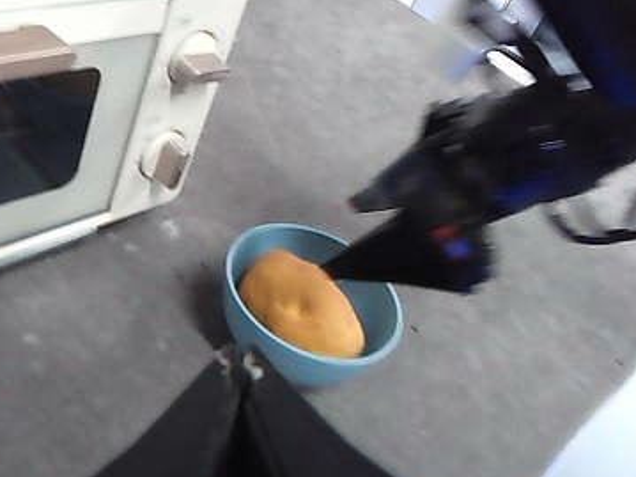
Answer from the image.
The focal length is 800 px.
Of the point at (x=399, y=77) and the point at (x=518, y=346), is the latter farther from the camera?
no
Give the 3D distance separating the point at (x=518, y=346) and the point at (x=493, y=298). Answer in centimetres.
roughly 5.1 cm
What's the length of the vector from the point at (x=318, y=54) to the point at (x=399, y=77), in centimetres?
roughly 10.1 cm
quick q: the point at (x=318, y=54) under 190 cm from the cam?
yes
Depth reading at the point at (x=73, y=405), in centimetres?
roughly 45.1 cm
Would the point at (x=46, y=240) be farther from the viewpoint than the point at (x=181, y=231)?
no
How far away from the viewer does the point at (x=493, y=298) sit, in centimetres?
roughly 68.3 cm
How far does the point at (x=181, y=231) sit from the point at (x=73, y=405), in centimetres?
roughly 18.0 cm
